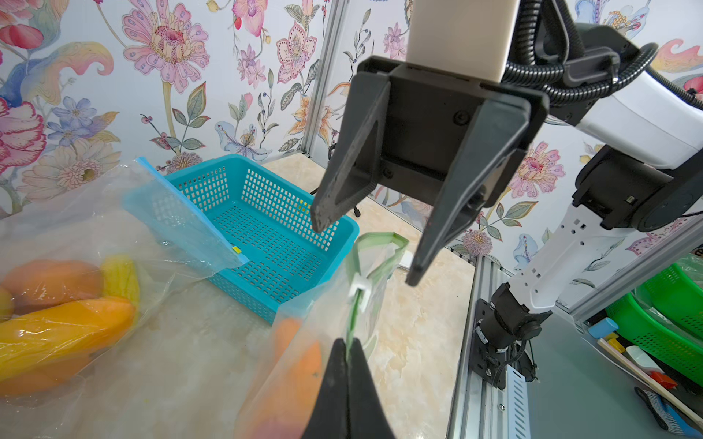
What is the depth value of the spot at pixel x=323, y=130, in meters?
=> Its depth is about 0.951 meters.
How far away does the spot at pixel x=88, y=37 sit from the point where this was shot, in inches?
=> Somewhere near 14.5 inches.
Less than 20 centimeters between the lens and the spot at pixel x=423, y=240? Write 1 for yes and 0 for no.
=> 1
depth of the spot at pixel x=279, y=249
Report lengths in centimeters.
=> 54.3 centimeters from the camera.
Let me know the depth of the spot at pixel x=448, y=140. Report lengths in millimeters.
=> I'd estimate 126 millimeters.
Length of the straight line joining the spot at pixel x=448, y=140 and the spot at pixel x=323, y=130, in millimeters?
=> Approximately 880 millimeters.
